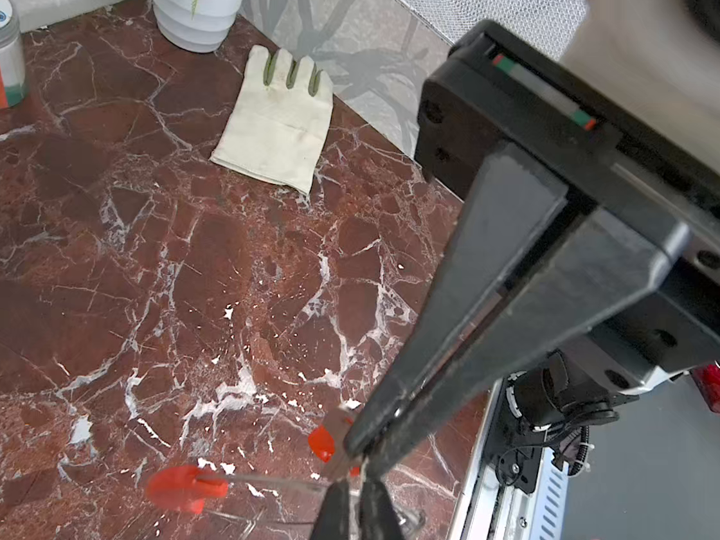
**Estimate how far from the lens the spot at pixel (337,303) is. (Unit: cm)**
About 52.1 cm.

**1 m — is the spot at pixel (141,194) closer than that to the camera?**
Yep

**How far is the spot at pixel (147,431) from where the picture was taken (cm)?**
37.6 cm, roughly.

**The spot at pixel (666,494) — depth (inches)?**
It's 24.0 in away.

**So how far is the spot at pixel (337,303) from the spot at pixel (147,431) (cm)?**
Best guess: 23.3 cm.

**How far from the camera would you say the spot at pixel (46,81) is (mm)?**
Around 489 mm.

